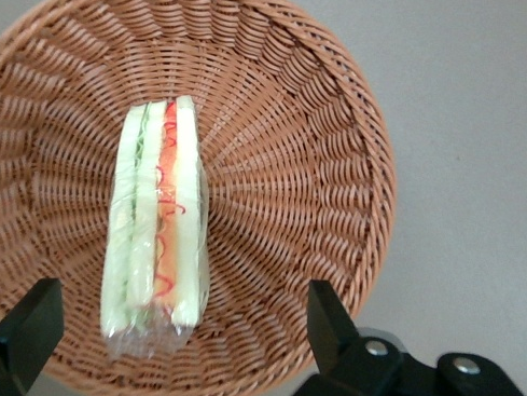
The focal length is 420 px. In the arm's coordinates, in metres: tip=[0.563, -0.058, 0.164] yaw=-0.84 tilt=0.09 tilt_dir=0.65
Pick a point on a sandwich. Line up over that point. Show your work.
Sandwich: at (154, 222)
Where the gripper would land: (195, 241)
Error right in the image ≈ -0.022 m
Error up in the image ≈ 0.010 m
Image right, in the arm's axes = (cos(yaw), sin(yaw)) = (cos(-0.84), sin(-0.84)) = (0.667, -0.745)
Image up, in the arm's axes = (-sin(yaw), cos(yaw)) = (0.745, 0.667)
Move = error right × image right + error up × image up = -0.022 × (0.667, -0.745) + 0.010 × (0.745, 0.667) = (-0.007, 0.023) m
Target = tip + move = (0.563, -0.058) + (-0.007, 0.023) = (0.556, -0.035) m
Distance to move = √((-0.007)² + 0.023²) = 0.024 m
Lined up before the move (within 0.02 m)? 0.024 ≥ 0.02, so no
